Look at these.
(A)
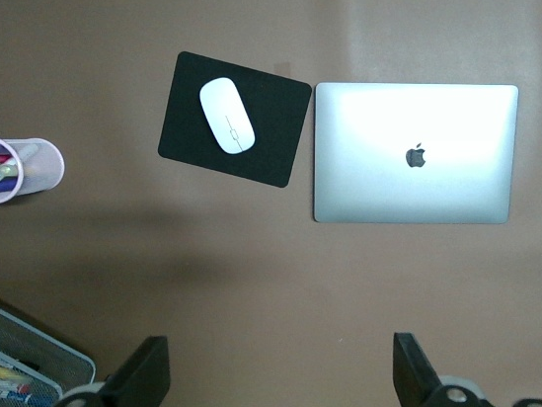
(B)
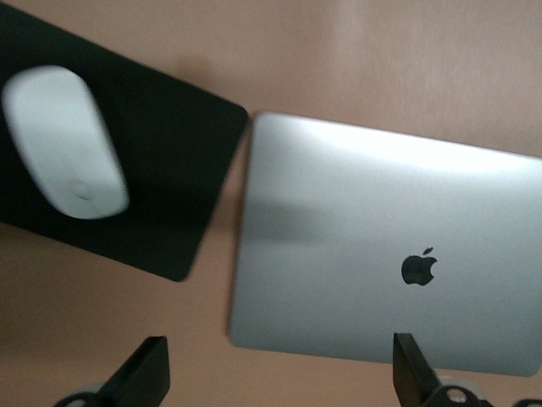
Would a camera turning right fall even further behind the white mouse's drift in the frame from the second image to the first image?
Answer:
No.
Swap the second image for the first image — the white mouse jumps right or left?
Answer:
Right.
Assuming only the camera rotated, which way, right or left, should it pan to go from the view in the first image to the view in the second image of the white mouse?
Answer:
Right.
